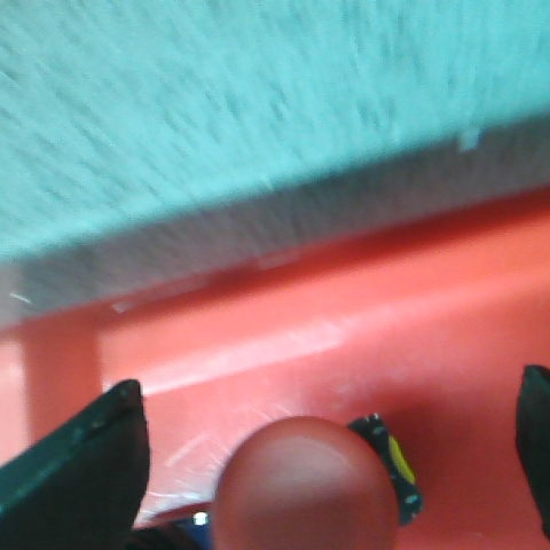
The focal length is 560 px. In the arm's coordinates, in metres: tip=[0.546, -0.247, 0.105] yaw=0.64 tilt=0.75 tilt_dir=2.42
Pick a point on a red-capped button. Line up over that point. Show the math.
Red-capped button: pixel (296, 481)
Spot straight below the gripper: (337, 415)
Error right in the picture ≈ -0.005 m
Error up in the picture ≈ -0.012 m
Picture right, in the arm's axes = (cos(yaw), sin(yaw)) = (cos(0.64), sin(0.64)) = (0.802, 0.597)
Picture up, in the arm's axes = (-sin(yaw), cos(yaw)) = (-0.597, 0.802)
Move = error right * picture right + error up * picture up = -0.005 * (0.802, 0.597) + (-0.012) * (-0.597, 0.802) = (0.003, -0.013) m
Target = tip + move = (0.546, -0.247) + (0.003, -0.013) = (0.549, -0.260) m
Distance to move = sqrt(0.003^2 + (-0.013)^2) = 0.013 m
Lined up before moving (within 0.02 m)? 0.013 < 0.02, so yes
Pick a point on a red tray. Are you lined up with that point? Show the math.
Red tray: pixel (480, 321)
Spot straight below the gripper: (337, 415)
Error right in the picture ≈ 0.036 m
Error up in the picture ≈ 0.033 m
Picture right, in the arm's axes = (cos(yaw), sin(yaw)) = (cos(0.64), sin(0.64)) = (0.802, 0.597)
Picture up, in the arm's axes = (-sin(yaw), cos(yaw)) = (-0.597, 0.802)
Move = error right * picture right + error up * picture up = 0.036 * (0.802, 0.597) + 0.033 * (-0.597, 0.802) = (0.009, 0.048) m
Target = tip + move = (0.546, -0.247) + (0.009, 0.048) = (0.555, -0.199) m
Distance to move = sqrt(0.009^2 + 0.048^2) = 0.049 m
Lined up (within 0.02 m)? 0.049 >= 0.02, so no
